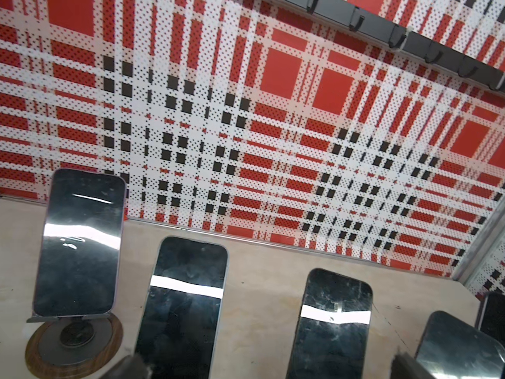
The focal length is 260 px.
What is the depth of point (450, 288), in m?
0.69
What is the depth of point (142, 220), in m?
0.61
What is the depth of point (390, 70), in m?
0.54
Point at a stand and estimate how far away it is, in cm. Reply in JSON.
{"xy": [74, 353], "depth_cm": 29.2}
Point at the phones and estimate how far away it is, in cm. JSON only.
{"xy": [180, 325], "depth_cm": 24.7}
